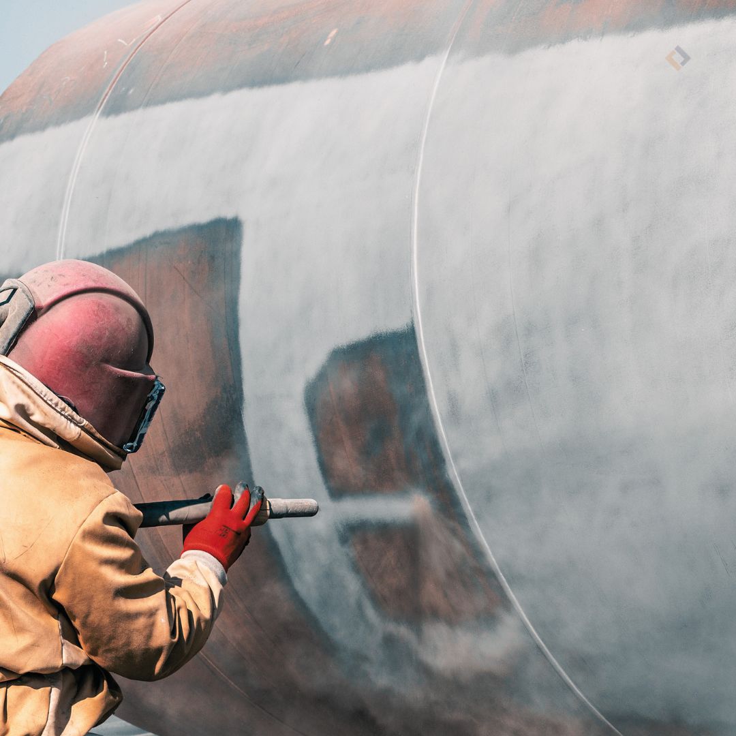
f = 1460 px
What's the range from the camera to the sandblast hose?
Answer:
~10.0ft
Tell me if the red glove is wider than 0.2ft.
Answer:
Yes
